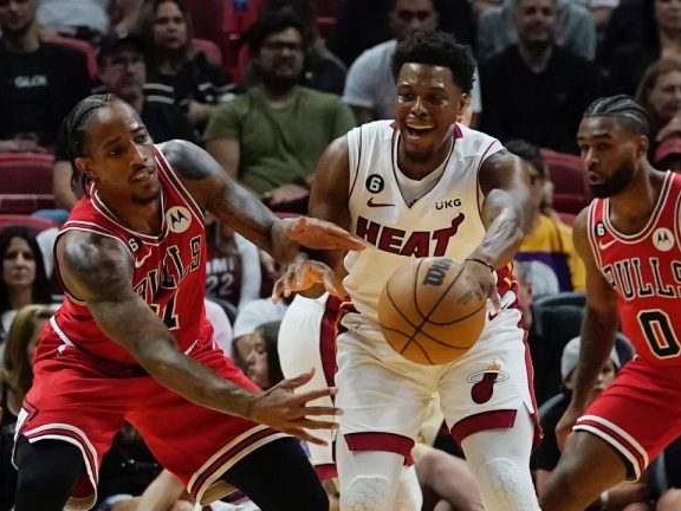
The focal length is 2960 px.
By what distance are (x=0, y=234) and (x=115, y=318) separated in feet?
22.7

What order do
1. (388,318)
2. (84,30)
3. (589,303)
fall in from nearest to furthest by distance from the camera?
(388,318) < (589,303) < (84,30)

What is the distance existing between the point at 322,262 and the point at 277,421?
1.72 m

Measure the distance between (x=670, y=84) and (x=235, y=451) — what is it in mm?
9739

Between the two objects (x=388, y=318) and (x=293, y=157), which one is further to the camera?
(x=293, y=157)

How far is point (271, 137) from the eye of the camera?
20280 mm

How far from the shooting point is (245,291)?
18505 millimetres

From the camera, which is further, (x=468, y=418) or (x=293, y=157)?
(x=293, y=157)

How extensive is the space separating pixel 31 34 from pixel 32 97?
51 cm

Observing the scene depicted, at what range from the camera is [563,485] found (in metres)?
12.5

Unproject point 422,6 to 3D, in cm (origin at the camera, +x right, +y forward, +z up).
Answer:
(61, 2205, 186)

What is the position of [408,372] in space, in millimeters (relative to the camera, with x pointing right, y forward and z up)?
(265, 11515, -454)

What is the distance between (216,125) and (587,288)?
22.9 feet

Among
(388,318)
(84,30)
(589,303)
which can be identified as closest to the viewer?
(388,318)

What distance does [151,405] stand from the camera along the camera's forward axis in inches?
450

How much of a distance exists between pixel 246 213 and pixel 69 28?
1173cm

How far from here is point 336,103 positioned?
67.0ft

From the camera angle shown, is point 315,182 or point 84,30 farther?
point 84,30

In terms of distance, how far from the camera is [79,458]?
1120cm

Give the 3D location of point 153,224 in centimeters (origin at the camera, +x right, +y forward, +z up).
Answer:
(-72, 1140, 12)

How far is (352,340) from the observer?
1172 centimetres

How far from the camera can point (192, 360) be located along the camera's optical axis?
1037cm

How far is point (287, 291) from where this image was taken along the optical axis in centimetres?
1049
